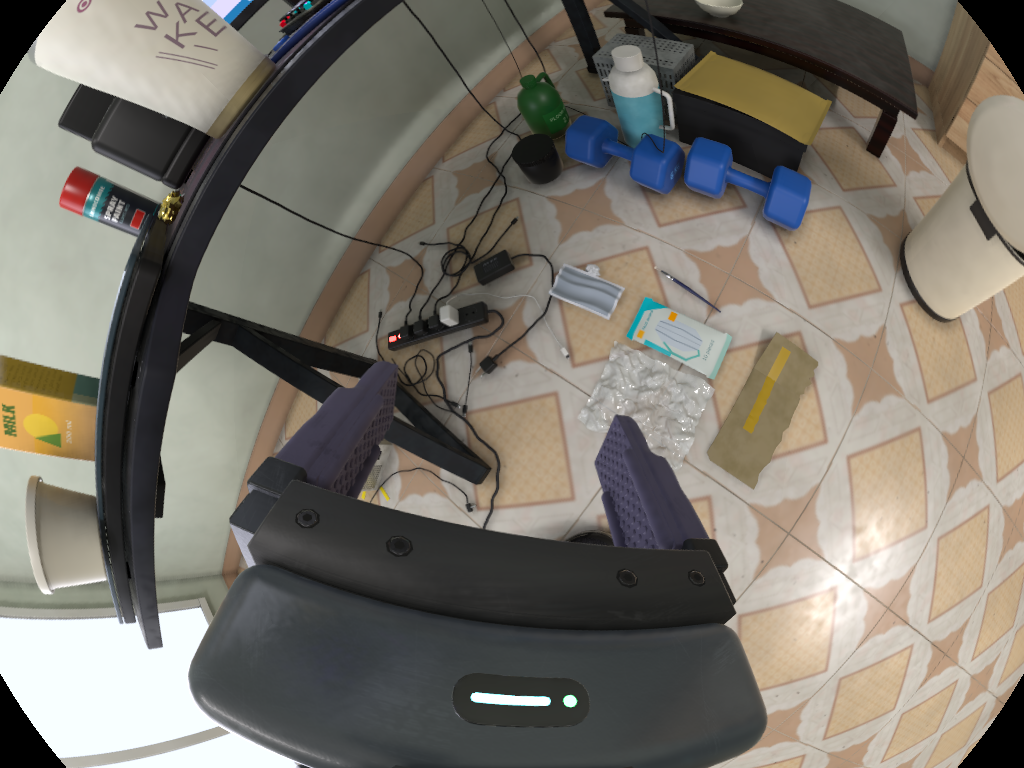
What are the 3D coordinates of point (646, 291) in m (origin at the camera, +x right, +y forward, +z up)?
(0.297, 0.727, 0.204)

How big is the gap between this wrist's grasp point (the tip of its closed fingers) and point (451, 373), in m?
0.762

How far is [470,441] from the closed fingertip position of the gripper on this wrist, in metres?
0.709

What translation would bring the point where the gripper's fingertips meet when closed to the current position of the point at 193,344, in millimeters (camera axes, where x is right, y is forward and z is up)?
(-515, 258, 79)

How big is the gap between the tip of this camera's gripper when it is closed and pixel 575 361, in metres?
0.637

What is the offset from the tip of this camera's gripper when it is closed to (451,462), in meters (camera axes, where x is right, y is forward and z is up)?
(-0.129, 0.606, -0.158)

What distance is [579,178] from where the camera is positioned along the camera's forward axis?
842 millimetres

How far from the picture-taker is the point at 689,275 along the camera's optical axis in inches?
27.21

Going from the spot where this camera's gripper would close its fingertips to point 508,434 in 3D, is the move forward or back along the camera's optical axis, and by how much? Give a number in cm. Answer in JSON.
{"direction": "forward", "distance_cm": 65.4}

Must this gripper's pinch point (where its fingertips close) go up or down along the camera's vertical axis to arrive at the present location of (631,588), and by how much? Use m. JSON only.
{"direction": "down", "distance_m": 0.024}

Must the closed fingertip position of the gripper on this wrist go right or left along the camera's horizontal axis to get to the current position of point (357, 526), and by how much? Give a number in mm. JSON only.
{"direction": "left", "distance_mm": 24}

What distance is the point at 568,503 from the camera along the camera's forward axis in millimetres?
724

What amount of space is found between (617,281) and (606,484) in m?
0.704

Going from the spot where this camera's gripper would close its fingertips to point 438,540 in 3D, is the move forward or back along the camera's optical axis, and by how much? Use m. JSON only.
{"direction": "back", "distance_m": 0.094}

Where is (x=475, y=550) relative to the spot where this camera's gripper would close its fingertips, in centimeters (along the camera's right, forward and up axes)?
(-0.3, -9.4, -1.5)

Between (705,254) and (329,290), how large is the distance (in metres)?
1.133

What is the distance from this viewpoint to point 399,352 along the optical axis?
98.7 cm

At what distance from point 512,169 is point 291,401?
1.138 meters

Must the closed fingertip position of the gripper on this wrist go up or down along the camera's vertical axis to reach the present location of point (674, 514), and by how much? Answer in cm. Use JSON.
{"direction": "down", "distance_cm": 2.5}

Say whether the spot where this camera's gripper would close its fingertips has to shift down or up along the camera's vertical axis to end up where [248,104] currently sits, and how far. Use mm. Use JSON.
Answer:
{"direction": "up", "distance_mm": 183}
